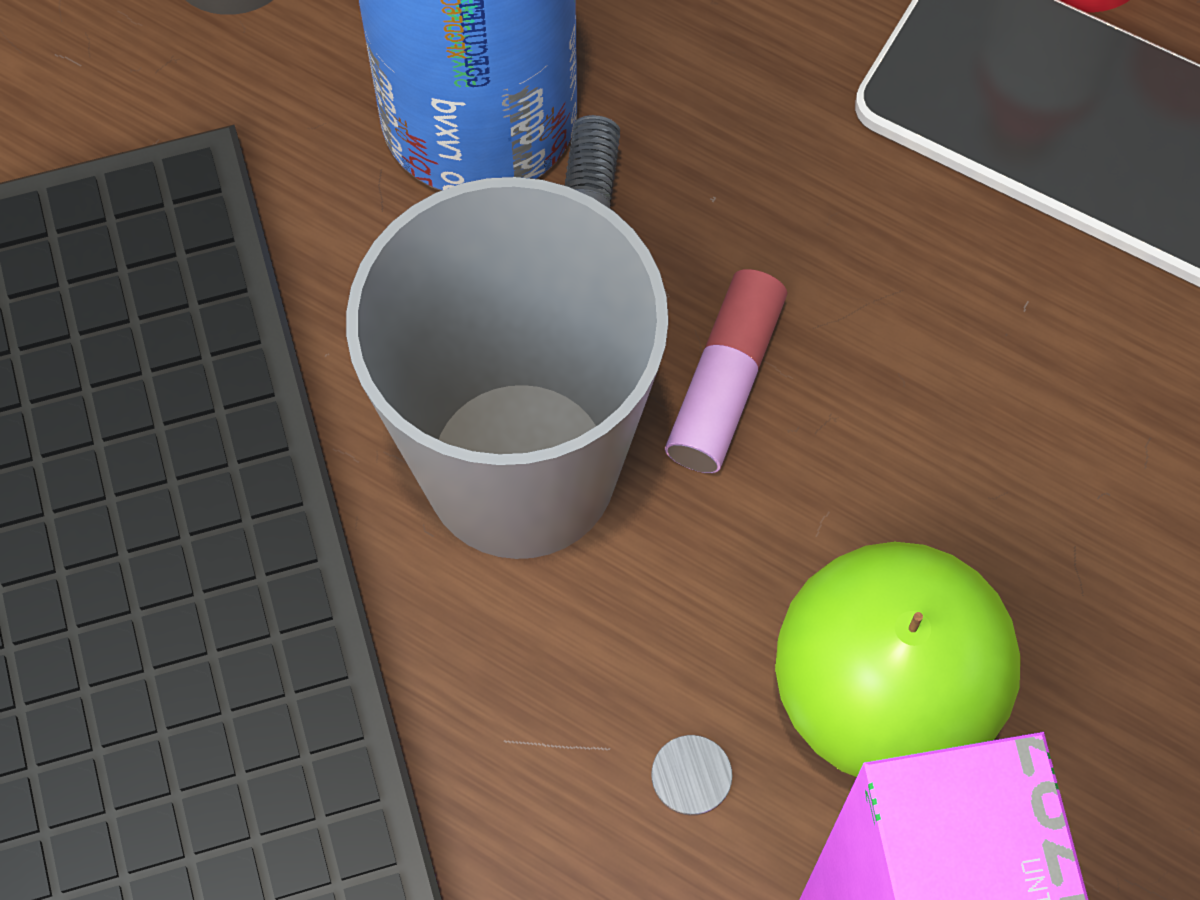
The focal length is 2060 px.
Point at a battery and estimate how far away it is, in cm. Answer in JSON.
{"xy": [726, 371], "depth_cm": 63.9}
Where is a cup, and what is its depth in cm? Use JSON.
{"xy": [510, 355], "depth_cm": 63.7}
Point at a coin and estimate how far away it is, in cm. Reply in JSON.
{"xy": [691, 775], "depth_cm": 60.5}
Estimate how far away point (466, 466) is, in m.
0.538
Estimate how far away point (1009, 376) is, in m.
0.659
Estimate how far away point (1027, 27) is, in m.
0.701
